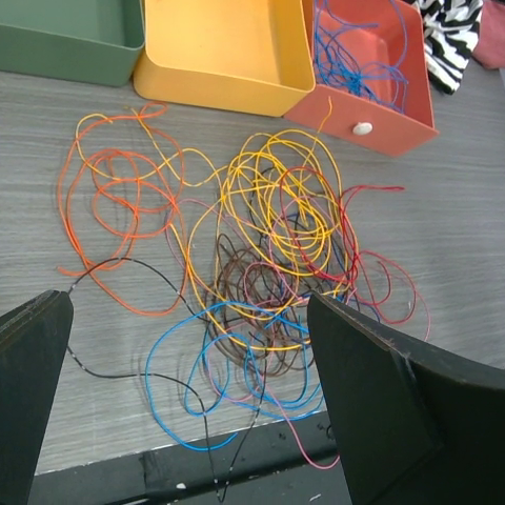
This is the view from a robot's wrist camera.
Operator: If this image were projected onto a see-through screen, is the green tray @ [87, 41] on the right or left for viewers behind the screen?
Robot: Right
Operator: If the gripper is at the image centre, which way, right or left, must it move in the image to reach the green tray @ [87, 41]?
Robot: Left
